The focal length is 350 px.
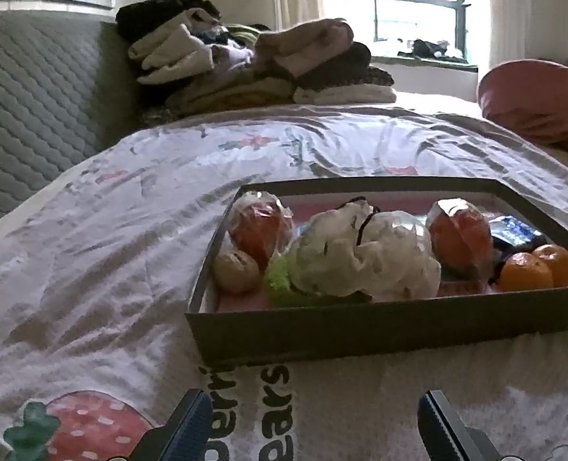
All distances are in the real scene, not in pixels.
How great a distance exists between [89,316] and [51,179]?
2.396 ft

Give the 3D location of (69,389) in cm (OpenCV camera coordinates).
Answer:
(-13.7, 8.9, 17.2)

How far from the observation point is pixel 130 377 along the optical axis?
186mm

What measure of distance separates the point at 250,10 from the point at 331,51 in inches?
68.29

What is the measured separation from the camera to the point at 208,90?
4.124ft

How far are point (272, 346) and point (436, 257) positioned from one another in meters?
0.136

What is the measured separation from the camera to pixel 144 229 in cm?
36.1

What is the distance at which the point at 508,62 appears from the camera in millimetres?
749

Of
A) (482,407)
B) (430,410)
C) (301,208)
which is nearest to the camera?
(430,410)

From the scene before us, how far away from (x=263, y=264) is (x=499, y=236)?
0.189m

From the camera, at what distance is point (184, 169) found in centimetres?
55.6

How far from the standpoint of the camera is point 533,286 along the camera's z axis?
18.1 centimetres

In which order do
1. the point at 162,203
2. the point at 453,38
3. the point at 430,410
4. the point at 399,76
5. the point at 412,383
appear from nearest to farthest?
1. the point at 430,410
2. the point at 412,383
3. the point at 162,203
4. the point at 399,76
5. the point at 453,38

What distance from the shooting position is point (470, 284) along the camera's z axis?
0.227 metres

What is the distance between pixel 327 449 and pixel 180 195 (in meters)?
0.389

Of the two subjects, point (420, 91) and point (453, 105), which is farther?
point (420, 91)

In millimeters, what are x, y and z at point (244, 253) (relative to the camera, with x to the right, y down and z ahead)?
(-28, 16, 251)

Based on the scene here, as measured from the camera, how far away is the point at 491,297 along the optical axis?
169mm

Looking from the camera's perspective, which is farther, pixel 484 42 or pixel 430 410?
pixel 484 42

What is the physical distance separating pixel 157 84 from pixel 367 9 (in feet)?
8.793

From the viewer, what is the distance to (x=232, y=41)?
1414 mm

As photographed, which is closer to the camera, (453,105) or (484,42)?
(453,105)

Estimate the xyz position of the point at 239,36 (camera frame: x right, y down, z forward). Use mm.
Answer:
(-256, -1061, 1682)
